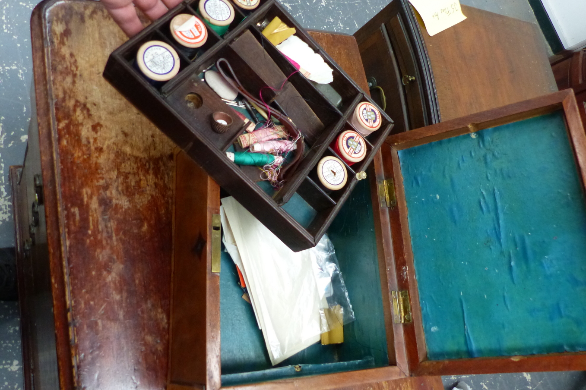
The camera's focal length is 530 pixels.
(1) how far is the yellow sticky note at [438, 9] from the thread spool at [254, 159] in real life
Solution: about 36.3 centimetres
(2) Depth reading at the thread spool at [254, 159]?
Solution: about 42.6 centimetres
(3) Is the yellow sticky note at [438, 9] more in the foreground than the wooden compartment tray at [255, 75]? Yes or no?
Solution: no
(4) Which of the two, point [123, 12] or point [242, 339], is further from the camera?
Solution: point [242, 339]
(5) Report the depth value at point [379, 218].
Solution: about 50.6 centimetres
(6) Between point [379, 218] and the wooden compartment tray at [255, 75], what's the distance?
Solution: about 17.9 centimetres
